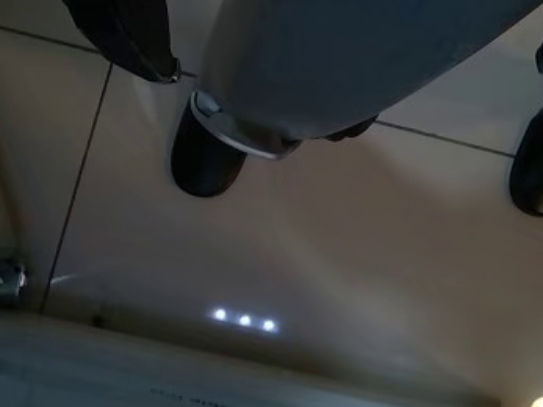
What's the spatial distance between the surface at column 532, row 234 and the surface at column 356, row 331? 203 millimeters
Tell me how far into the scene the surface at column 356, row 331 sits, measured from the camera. 601 millimeters
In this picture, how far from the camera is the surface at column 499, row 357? 607 millimeters
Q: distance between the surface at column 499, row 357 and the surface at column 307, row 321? 193 millimeters
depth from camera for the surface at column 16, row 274 551 millimeters
